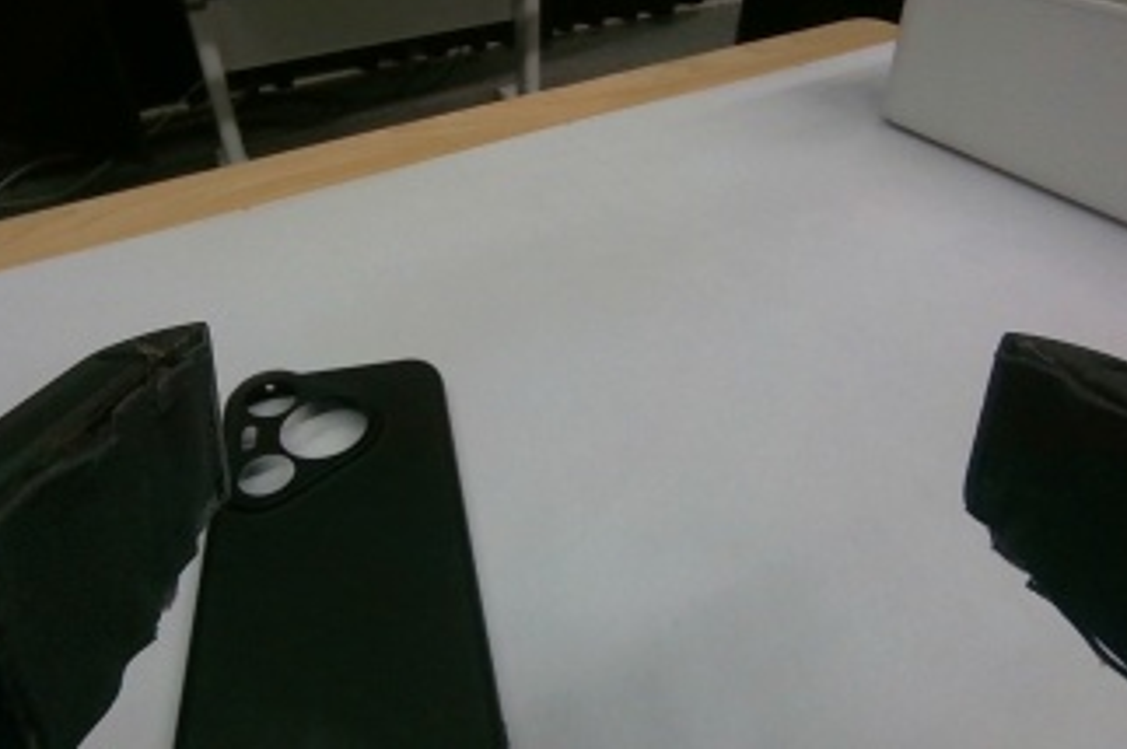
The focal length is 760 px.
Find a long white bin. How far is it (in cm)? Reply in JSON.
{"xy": [1076, 103], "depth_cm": 36.7}
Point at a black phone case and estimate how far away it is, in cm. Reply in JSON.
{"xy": [334, 575], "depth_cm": 21.3}
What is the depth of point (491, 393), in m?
0.285
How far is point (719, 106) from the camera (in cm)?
49.0
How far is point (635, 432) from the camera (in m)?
0.269
